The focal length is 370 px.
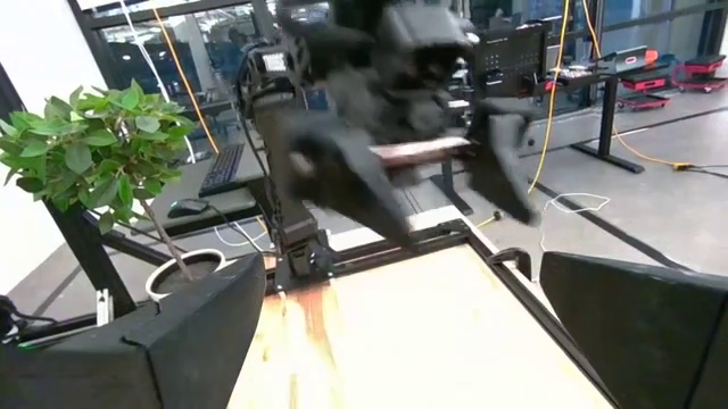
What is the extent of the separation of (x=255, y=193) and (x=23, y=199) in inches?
114.19

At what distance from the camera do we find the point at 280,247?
74.7 cm

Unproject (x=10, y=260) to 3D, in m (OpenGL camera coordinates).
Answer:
(-2.691, -0.422, -2.705)

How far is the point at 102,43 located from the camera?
318.2cm

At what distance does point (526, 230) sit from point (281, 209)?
207.3cm

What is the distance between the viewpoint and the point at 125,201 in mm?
478

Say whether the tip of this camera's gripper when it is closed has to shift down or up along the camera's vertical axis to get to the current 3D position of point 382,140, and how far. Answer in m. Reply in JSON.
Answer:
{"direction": "up", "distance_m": 0.062}

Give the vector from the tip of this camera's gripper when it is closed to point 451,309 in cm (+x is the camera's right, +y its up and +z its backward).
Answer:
(13.1, -16.9, -54.3)

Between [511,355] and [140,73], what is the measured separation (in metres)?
3.92

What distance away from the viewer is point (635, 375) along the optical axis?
75 millimetres

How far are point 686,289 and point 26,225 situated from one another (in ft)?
12.88

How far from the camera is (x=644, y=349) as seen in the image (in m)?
0.07

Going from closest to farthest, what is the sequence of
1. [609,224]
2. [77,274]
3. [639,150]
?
[609,224] < [77,274] < [639,150]

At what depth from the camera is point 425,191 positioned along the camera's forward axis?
3.15m

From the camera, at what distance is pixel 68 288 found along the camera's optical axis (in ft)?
8.78

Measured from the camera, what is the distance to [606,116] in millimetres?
3078

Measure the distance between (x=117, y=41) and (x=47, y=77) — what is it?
68.7cm

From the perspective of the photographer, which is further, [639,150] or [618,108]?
[618,108]

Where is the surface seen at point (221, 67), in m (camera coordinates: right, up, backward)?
(-1.452, 1.320, -3.518)

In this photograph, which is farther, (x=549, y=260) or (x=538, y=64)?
(x=538, y=64)

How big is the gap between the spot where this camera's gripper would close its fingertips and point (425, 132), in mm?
157

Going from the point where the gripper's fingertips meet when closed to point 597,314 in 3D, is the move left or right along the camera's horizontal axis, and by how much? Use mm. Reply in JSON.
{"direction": "right", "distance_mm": 42}

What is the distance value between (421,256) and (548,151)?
3231mm

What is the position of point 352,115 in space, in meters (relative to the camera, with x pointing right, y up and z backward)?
(-0.014, 0.063, -0.259)

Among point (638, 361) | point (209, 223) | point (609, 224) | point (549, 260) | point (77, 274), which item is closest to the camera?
point (638, 361)

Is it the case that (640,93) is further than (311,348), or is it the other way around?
(640,93)

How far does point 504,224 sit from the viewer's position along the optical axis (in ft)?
8.19
